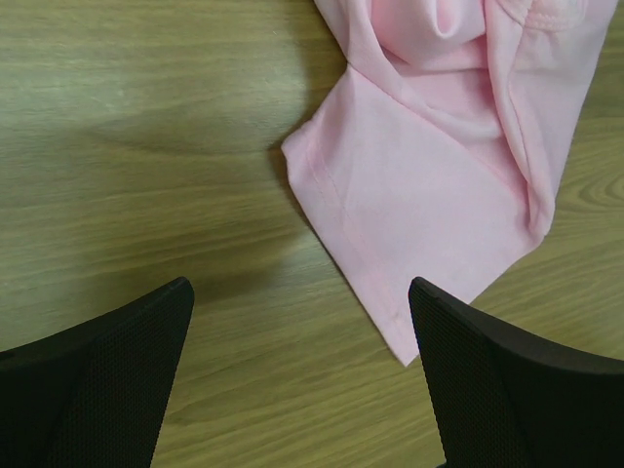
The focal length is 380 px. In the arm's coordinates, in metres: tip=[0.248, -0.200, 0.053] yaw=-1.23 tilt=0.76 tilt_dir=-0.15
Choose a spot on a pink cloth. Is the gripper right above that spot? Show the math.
Pink cloth: pixel (425, 166)
Where the gripper would land: (267, 260)
Offset right in the image ≈ 0.090 m
Offset up in the image ≈ 0.044 m
Image right, in the arm's axes = (cos(yaw), sin(yaw)) = (cos(-1.23), sin(-1.23)) = (0.334, -0.942)
Image up, in the arm's axes = (-sin(yaw), cos(yaw)) = (0.942, 0.334)
Move = offset right × image right + offset up × image up = 0.090 × (0.334, -0.942) + 0.044 × (0.942, 0.334) = (0.072, -0.070) m
New position = tip + move = (0.248, -0.200) + (0.072, -0.070) = (0.320, -0.270) m
Length of the move = √(0.072² + (-0.070)²) = 0.100 m
Lined up (within 0.02 m)? 0.100 ≥ 0.02, so no
